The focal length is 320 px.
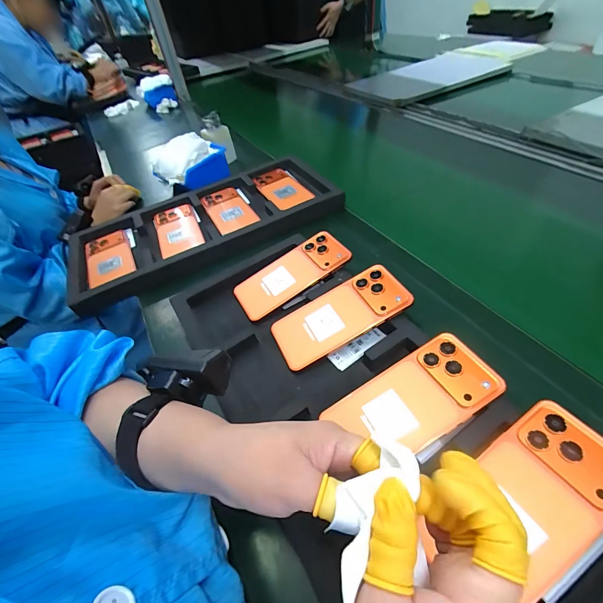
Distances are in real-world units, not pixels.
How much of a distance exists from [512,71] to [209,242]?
126.0 cm

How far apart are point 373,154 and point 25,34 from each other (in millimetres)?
1401

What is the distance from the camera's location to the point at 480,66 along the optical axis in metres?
1.201

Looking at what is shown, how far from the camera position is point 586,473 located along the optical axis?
23.5 centimetres

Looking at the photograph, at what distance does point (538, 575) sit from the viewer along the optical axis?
214 mm

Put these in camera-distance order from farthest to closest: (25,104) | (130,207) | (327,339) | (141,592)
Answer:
1. (25,104)
2. (130,207)
3. (327,339)
4. (141,592)

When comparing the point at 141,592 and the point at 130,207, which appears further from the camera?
the point at 130,207

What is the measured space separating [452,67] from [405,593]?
157.2 cm

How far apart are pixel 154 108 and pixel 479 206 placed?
117.0 centimetres

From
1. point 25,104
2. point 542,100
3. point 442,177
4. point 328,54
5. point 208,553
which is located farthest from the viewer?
point 328,54

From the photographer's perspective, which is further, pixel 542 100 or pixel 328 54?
pixel 328 54

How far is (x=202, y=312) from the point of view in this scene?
0.439 m

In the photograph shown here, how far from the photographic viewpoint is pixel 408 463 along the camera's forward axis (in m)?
0.162

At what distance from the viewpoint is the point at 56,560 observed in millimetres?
157

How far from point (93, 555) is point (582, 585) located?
0.310 metres

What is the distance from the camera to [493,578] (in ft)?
0.408

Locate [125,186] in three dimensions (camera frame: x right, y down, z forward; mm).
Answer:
(-382, -250, 694)

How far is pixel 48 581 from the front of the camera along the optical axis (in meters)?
0.151

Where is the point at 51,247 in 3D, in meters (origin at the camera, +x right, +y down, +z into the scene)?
(-0.486, -0.105, 0.619)

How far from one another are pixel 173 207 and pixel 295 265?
1.095ft

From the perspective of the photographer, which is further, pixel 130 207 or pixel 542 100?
pixel 542 100

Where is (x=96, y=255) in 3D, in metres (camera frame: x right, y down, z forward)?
(-0.370, -0.083, 0.575)

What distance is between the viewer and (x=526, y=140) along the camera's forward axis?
2.349 feet
